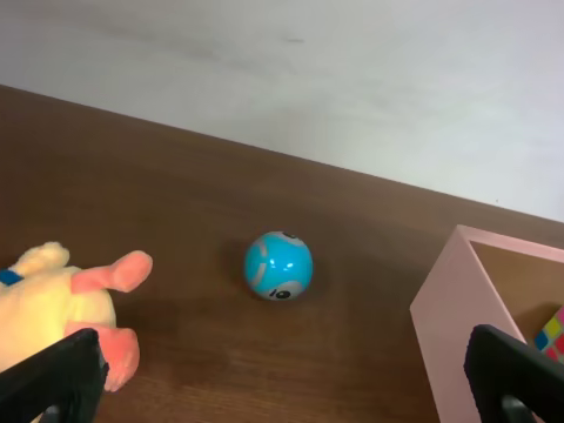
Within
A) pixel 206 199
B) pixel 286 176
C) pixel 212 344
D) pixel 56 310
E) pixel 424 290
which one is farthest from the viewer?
pixel 286 176

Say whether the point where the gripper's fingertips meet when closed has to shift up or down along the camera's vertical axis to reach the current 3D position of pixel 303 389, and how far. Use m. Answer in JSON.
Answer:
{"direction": "down", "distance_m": 0.095}

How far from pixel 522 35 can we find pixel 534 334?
15.69 inches

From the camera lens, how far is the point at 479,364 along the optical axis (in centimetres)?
8.9

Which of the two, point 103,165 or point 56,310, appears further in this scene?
point 103,165

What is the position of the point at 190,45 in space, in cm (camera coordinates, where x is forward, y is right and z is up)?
(54.9, -13.1, 23.9)

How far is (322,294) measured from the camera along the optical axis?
0.363m

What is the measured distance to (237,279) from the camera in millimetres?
355

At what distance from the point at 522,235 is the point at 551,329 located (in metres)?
0.260

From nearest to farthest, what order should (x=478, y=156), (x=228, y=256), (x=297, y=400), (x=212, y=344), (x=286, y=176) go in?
(x=297, y=400)
(x=212, y=344)
(x=228, y=256)
(x=286, y=176)
(x=478, y=156)

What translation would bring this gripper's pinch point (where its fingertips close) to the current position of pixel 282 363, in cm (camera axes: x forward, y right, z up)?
(19.3, -0.1, -8.1)

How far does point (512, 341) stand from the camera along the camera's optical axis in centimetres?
8.0

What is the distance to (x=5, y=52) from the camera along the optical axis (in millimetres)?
569

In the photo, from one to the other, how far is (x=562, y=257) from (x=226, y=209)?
0.337m

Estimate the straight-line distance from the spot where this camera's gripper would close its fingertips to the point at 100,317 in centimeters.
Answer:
17.9

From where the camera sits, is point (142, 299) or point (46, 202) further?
point (46, 202)

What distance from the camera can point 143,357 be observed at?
26.7 centimetres

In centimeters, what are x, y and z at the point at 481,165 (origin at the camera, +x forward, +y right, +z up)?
(60.8, 32.2, 7.5)

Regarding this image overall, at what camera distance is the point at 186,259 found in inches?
14.22

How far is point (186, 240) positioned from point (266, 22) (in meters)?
0.333

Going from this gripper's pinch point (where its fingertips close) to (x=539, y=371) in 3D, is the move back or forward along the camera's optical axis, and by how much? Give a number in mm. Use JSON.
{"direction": "back", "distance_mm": 27}

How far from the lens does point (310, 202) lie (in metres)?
0.507

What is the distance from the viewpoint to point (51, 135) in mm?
497

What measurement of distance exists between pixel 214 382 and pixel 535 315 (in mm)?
309

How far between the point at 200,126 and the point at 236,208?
216 millimetres

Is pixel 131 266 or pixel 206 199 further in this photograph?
pixel 206 199

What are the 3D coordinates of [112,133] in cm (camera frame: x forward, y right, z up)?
(54.3, -24.0, 11.0)
